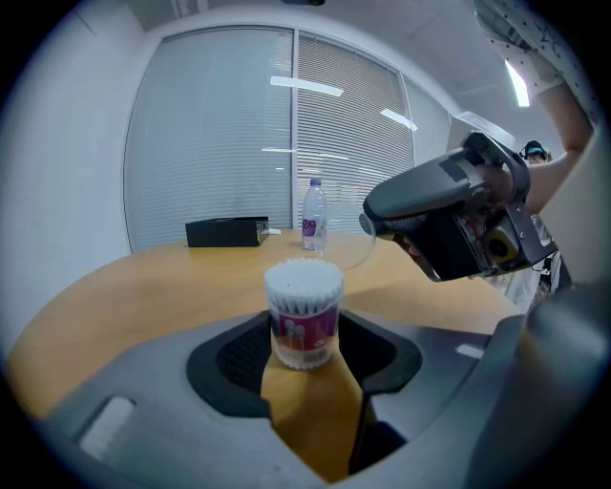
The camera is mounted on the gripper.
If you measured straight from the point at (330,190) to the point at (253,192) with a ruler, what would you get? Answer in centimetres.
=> around 47.9 cm
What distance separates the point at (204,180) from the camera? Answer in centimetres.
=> around 66.3 cm
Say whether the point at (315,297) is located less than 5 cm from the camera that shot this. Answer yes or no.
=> no
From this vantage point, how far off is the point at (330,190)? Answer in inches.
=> around 35.3 in
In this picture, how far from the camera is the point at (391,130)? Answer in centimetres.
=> around 92.4 cm
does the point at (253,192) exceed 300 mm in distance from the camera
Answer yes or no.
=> yes
